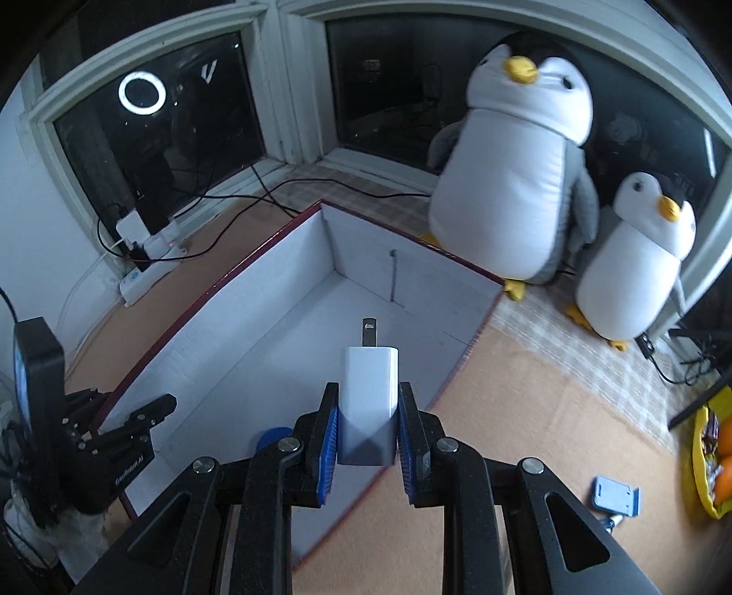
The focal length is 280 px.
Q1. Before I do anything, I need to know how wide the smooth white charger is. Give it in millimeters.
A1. 21

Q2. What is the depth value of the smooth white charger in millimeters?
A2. 102

